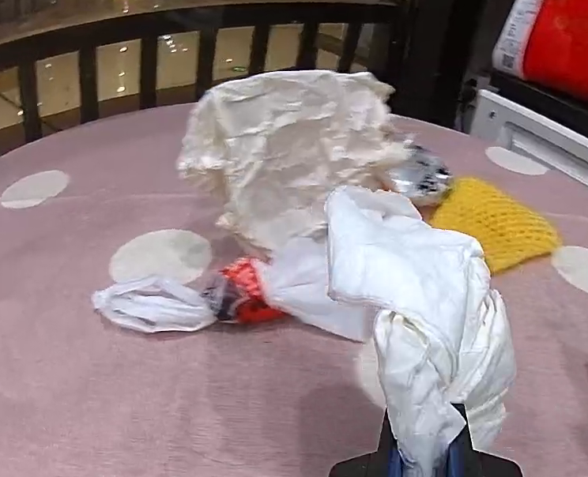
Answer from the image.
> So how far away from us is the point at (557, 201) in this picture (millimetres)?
415 millimetres
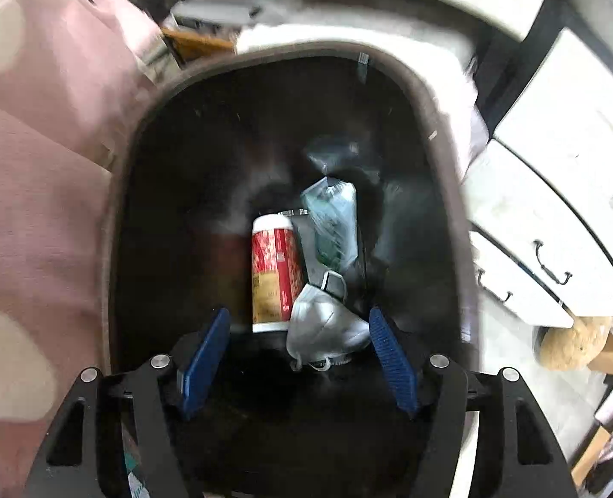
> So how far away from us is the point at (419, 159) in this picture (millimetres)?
125 millimetres
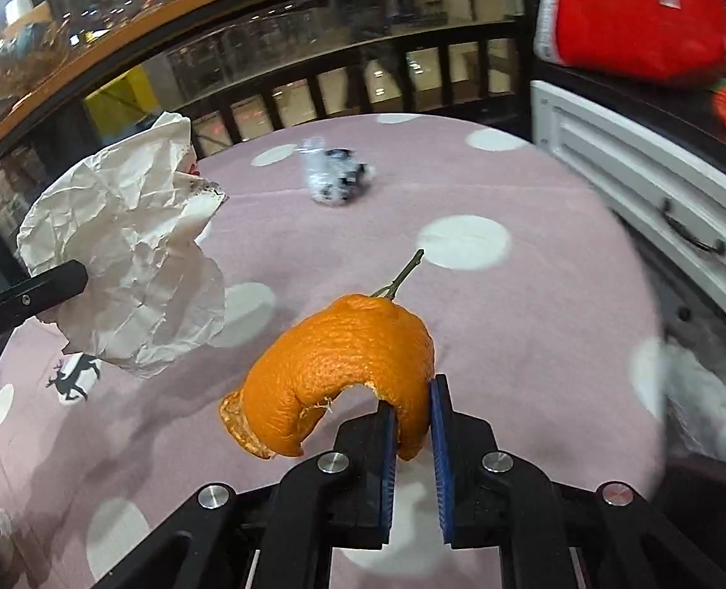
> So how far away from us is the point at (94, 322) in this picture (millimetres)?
186 millimetres
